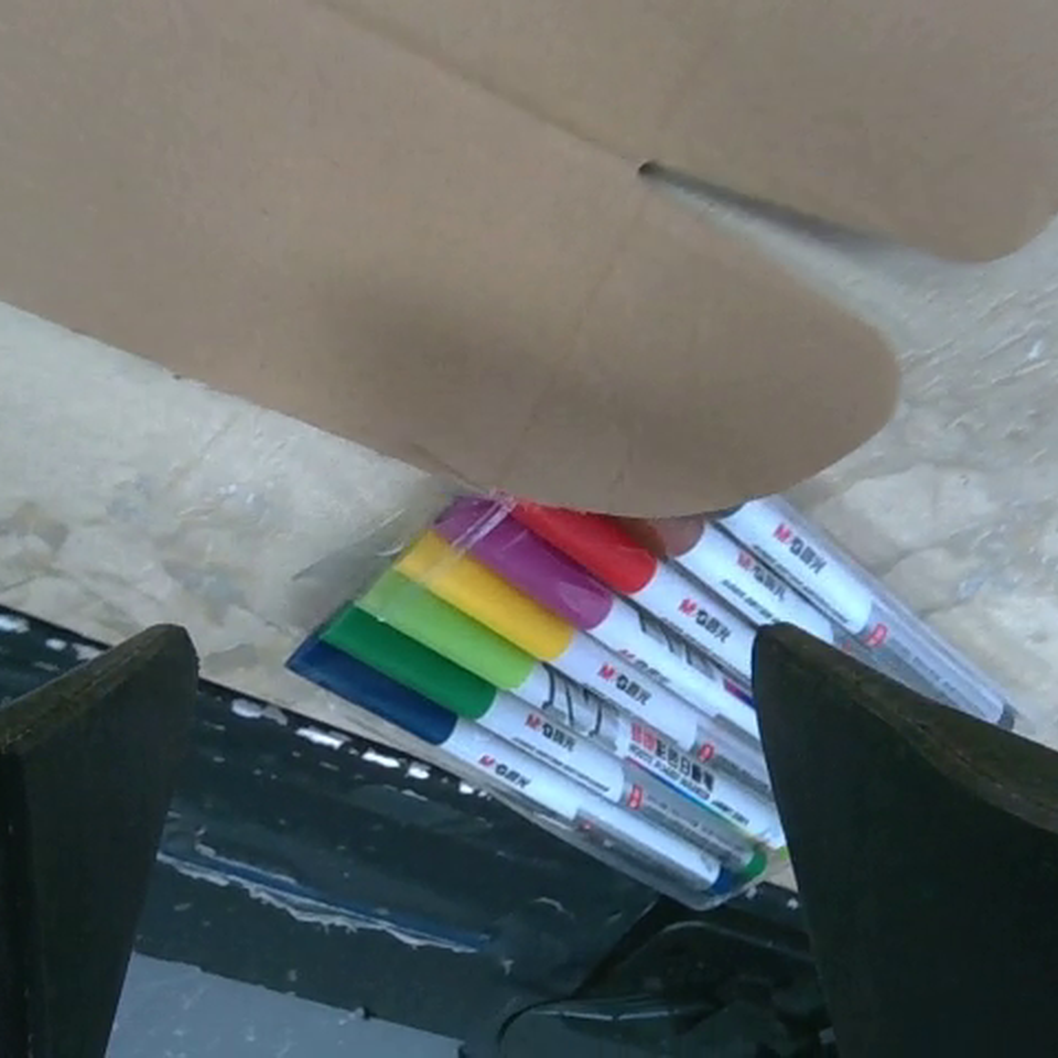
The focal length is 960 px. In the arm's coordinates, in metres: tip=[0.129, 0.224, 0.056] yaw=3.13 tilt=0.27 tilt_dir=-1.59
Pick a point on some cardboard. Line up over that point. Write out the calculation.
Cardboard: pixel (278, 199)
Going straight down, the gripper lands at: (472, 502)
Offset right in the picture ≈ -0.033 m
Offset up in the picture ≈ 0.054 m
Picture right, in the arm's axes = (cos(yaw), sin(yaw)) = (cos(3.13), sin(3.13)) = (-1.000, 0.012)
Picture up, in the arm's axes = (-sin(yaw), cos(yaw)) = (-0.012, -1.000)
Move = offset right × picture right + offset up × picture up = -0.033 × (-1.000, 0.012) + 0.054 × (-0.012, -1.000) = (0.032, -0.054) m
Target = tip + move = (0.129, 0.224) + (0.032, -0.054) = (0.161, 0.170) m
Distance to move = √(0.032² + (-0.054)²) = 0.063 m
Already lined up (within 0.02 m)? 0.063 ≥ 0.02, so no
